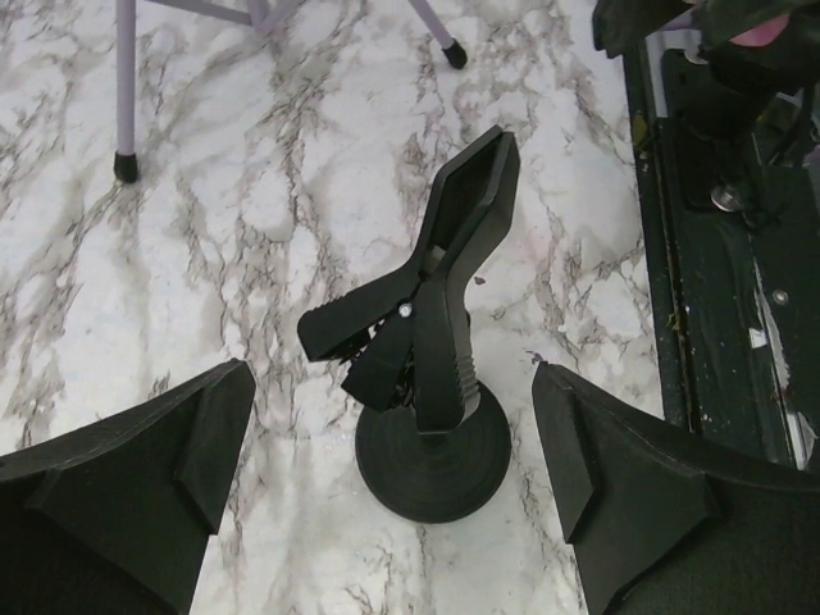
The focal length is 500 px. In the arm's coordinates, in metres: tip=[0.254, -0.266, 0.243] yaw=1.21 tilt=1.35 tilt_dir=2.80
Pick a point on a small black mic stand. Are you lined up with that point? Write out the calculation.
Small black mic stand: at (429, 372)
Spot straight below the gripper: (391, 377)
Error right in the picture ~ 0.012 m
Error up in the picture ~ -0.006 m
Picture right, in the arm's axes = (cos(yaw), sin(yaw)) = (cos(1.21), sin(1.21)) = (0.353, 0.936)
Picture up, in the arm's axes = (-sin(yaw), cos(yaw)) = (-0.936, 0.353)
Move = error right * picture right + error up * picture up = 0.012 * (0.353, 0.936) + (-0.006) * (-0.936, 0.353) = (0.010, 0.009) m
New position = tip + move = (0.254, -0.266) + (0.010, 0.009) = (0.264, -0.257) m
Distance to move = sqrt(0.010**2 + 0.009**2) = 0.013 m
Lined up (within 0.02 m)? 0.013 < 0.02, so yes
